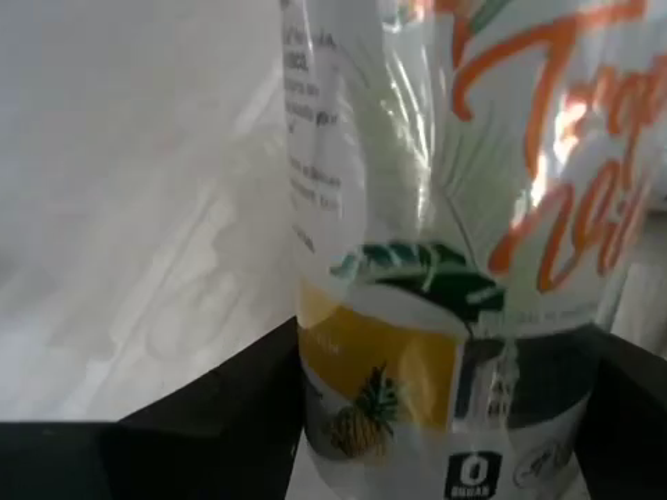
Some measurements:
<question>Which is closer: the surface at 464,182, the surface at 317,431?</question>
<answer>The surface at 464,182</answer>
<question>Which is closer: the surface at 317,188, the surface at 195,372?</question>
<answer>The surface at 317,188</answer>
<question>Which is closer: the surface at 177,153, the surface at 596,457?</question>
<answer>The surface at 596,457</answer>
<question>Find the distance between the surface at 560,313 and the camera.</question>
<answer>5.9 centimetres</answer>
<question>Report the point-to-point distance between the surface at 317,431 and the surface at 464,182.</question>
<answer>5.1 centimetres</answer>
